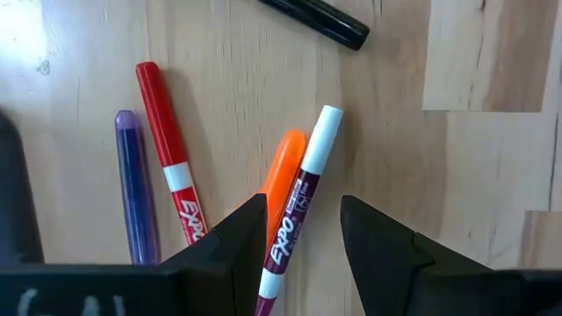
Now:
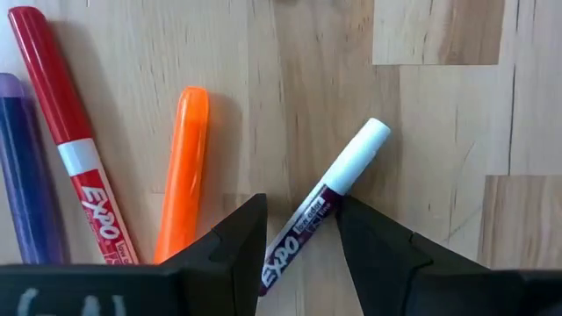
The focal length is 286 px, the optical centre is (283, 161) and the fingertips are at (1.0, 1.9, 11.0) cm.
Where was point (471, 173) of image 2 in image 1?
[511, 207]
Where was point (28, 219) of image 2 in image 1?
[136, 223]
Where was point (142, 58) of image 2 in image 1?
[228, 99]
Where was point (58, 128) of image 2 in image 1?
[164, 154]
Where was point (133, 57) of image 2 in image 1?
[221, 98]
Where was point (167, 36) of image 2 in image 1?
[249, 81]
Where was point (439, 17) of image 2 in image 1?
[485, 71]
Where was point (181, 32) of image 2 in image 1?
[260, 78]
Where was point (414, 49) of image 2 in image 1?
[461, 97]
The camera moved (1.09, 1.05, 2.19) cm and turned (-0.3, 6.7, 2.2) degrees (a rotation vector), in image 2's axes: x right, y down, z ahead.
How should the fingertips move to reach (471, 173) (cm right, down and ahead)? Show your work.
In image 1: (511, 207)
Lens distortion: small
Corrected for the turn = (511, 207) rotated by (0.3, -6.7, -2.2) degrees = (462, 194)
Parallax in y = 194 − 173 = 21 px
Pixels from centre = 194 − 161 = 33 px
Depth = (focal length × move down − pixels from centre × move ahead) / parallax = (286 × 1.05 − 33 × 2.19) / 21 = (300.3 − 72.27) / 21 = 228.03 / 21 = 10.9 cm
Right of the camera = (x − centre x) × depth / focal length = (471 − 283) × 10.9 / 286 = 7.2 cm
Down from the camera = (y − centre y) × depth / focal length = (173 − 161) × 10.9 / 286 = 0.5 cm
Offset = (right, down, depth) − fingertips = (7.2, 0.5, 10.9) − (1.0, 1.9, 11.0) = (6.2, -1.4, -0.1) cm
Would the fingertips close on that exact spot? no
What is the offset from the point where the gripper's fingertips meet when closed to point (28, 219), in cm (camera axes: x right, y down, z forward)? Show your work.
In image 1: (136, 223)
Lens distortion: small
Corrected for the turn = (136, 223) rotated by (0.3, -6.7, -2.2) degrees = (94, 232)
Parallax in x = 94 − 28 = 66 px
Pixels from centre = 94 − 283 = -189 px
Depth = (focal length × move right − pixels from centre × move ahead) / parallax = (286 × 1.09 − (-189) × 2.19) / 66 = (311.74 − (-413.91)) / 66 = 725.65 / 66 = 11.0 cm
Right of the camera ≈ -10.0 cm
Down from the camera ≈ 2.3 cm
Offset = (right, down, depth) − fingertips = (-10.0, 2.3, 11.0) − (1.0, 1.9, 11.0) = (-11.0, 0.4, 0.0) cm
Would the fingertips close on that exact spot? no
